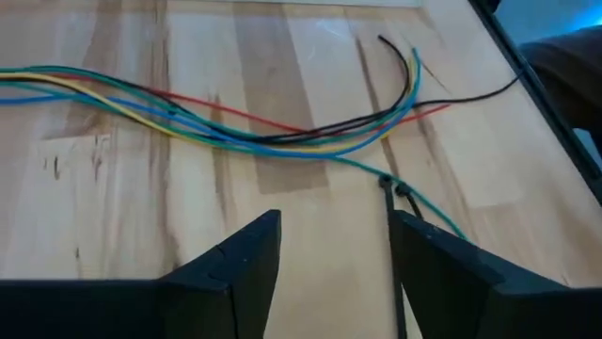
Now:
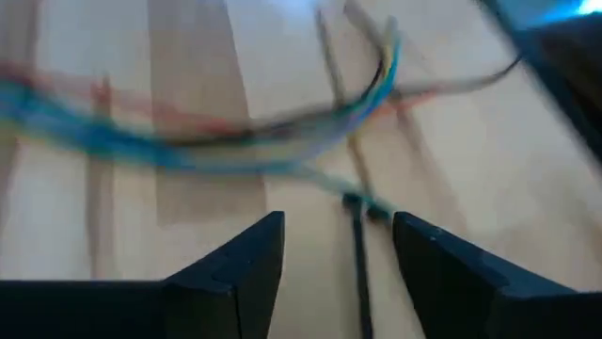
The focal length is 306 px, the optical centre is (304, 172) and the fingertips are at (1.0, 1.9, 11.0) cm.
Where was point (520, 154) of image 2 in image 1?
[511, 152]
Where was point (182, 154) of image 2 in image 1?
[268, 147]
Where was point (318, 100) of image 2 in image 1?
[360, 110]
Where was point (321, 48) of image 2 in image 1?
[362, 71]
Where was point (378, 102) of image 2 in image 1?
[404, 111]
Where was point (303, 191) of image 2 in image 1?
[351, 174]
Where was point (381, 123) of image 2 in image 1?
[406, 127]
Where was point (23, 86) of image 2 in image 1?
[164, 99]
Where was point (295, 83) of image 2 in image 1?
[344, 97]
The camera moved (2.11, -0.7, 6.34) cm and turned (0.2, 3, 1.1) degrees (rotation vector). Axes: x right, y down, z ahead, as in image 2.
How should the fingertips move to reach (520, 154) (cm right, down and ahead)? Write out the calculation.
In image 1: (511, 152)
Lens distortion: small
Without the rotation = (511, 152) rotated by (-0.2, -3, -1.1) degrees = (488, 150)
Shift in x = 488 - 520 = -32 px
Pixels from centre = 488 - 304 = 184 px
Depth = (focal length · move right - pixels from centre · move ahead) / shift = (306 · 2.11 - 184 · 6.34) / (-32) = (645.66 - 1166.56) / (-32) = -520.9 / (-32) = 16.3 cm
Right of the camera ≈ 11.7 cm
Down from the camera ≈ -1.0 cm
Offset = (right, down, depth) - fingertips = (11.7, -1.0, 16.3) - (1.0, 1.9, 11.0) = (10.7, -2.9, 5.3) cm
If I closed now, would that point be between the fingertips? no
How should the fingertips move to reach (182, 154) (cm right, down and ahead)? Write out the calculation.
In image 1: (268, 147)
Lens distortion: small
Without the rotation = (268, 147) rotated by (-0.2, -3, -1.1) degrees = (251, 149)
Shift in x = 251 - 182 = 69 px
Pixels from centre = 251 - 304 = -53 px
Depth = (focal length · move right - pixels from centre · move ahead) / shift = (306 · 2.11 - (-53) · 6.34) / 69 = (645.66 - (-336.02)) / 69 = 981.68 / 69 = 14.2 cm
Right of the camera = (x - centre x) · depth / focal length = (182 - 304) · 14.2 / 306 = -5.7 cm
Down from the camera = (y - centre y) · depth / focal length = (154 - 172) · 14.2 / 306 = -0.8 cm
Offset = (right, down, depth) - fingertips = (-5.7, -0.8, 14.2) - (1.0, 1.9, 11.0) = (-6.7, -2.7, 3.2) cm
If I closed now, would that point be between the fingertips? no
